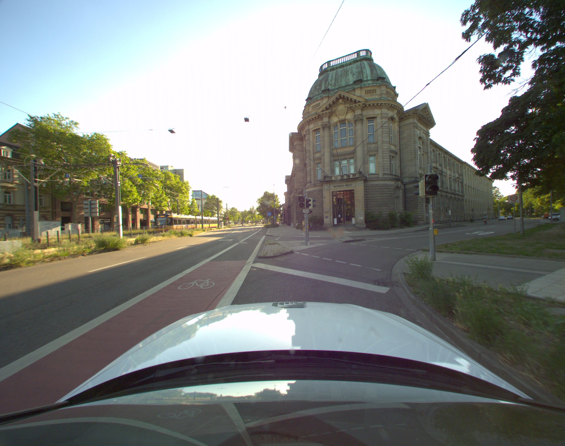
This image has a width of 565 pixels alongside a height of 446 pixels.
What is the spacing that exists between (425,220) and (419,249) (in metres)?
27.1

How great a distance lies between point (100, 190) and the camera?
45.0 m

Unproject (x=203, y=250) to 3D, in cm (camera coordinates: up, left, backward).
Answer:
(-161, 476, -1206)

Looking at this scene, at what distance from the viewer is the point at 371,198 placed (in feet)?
95.3

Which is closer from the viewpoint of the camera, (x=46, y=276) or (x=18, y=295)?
(x=18, y=295)

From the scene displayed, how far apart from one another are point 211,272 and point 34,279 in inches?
187

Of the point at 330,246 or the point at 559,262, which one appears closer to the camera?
the point at 559,262

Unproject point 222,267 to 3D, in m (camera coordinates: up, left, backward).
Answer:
(-1.53, 2.14, -7.09)

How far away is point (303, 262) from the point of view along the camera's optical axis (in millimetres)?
7985

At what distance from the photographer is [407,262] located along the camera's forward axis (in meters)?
5.43

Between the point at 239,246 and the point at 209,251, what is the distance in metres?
2.19

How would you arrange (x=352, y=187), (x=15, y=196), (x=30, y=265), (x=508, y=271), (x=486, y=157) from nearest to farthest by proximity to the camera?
(x=508, y=271) → (x=30, y=265) → (x=486, y=157) → (x=352, y=187) → (x=15, y=196)

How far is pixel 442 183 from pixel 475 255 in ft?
147

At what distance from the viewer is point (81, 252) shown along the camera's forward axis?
32.3ft

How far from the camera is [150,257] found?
9.74m

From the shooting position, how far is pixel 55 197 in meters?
34.2

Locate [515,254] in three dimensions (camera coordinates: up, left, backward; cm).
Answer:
(-116, -807, -745)

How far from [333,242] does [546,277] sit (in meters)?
9.91

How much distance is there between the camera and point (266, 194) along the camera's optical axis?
238 feet

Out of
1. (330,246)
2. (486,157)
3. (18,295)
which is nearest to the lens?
(18,295)

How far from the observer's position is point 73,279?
5.94 metres

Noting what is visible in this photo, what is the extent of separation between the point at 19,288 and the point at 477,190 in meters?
89.8

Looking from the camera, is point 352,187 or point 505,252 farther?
point 352,187
